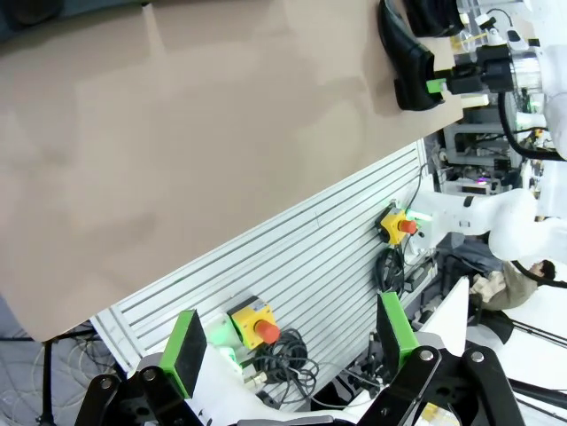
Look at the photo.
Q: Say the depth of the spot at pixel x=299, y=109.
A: around 50.6 cm
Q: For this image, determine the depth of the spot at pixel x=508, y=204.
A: around 72.2 cm
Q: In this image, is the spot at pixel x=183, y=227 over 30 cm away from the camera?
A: yes
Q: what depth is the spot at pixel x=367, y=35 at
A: around 58.2 cm
